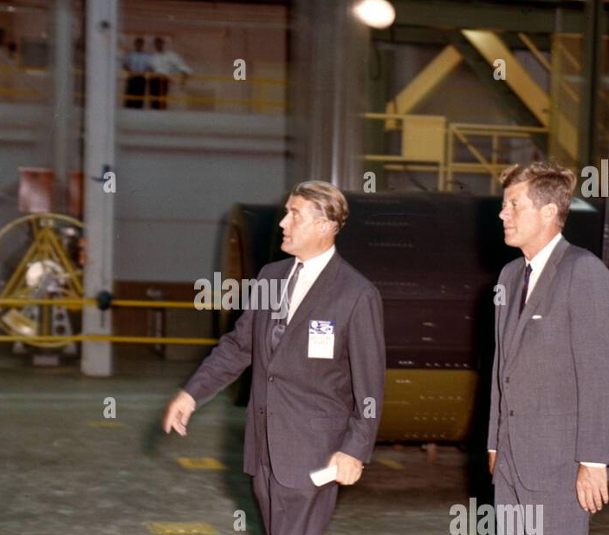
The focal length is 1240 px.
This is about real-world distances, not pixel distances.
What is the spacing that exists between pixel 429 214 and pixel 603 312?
188 inches

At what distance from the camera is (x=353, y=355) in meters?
4.43

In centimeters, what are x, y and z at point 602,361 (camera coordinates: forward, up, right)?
(399, -30, 95)

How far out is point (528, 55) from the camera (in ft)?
85.2

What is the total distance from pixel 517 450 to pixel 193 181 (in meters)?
17.0

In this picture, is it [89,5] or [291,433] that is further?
[89,5]

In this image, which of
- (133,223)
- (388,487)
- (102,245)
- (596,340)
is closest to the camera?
(596,340)

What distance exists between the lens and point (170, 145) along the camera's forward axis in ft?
67.6

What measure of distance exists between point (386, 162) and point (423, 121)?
0.64 metres

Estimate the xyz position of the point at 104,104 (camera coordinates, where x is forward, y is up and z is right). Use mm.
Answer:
(16124, 2117, -2604)

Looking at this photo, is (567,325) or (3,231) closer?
(567,325)

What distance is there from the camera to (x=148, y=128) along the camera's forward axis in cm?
2049

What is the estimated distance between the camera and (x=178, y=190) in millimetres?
20710

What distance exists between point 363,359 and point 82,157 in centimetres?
1590

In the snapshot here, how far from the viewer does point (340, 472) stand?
431 cm

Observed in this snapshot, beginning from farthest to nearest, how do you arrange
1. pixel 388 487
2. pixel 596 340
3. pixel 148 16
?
1. pixel 148 16
2. pixel 388 487
3. pixel 596 340

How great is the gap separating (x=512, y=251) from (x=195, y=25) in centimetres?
1848

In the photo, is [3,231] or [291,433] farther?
[3,231]

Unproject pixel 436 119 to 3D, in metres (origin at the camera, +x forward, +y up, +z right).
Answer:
(14.86, 1.75, 1.55)

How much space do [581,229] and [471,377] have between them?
1251 millimetres

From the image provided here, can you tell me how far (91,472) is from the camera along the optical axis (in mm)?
9371

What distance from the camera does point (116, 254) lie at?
20457 millimetres

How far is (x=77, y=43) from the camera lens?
23158mm
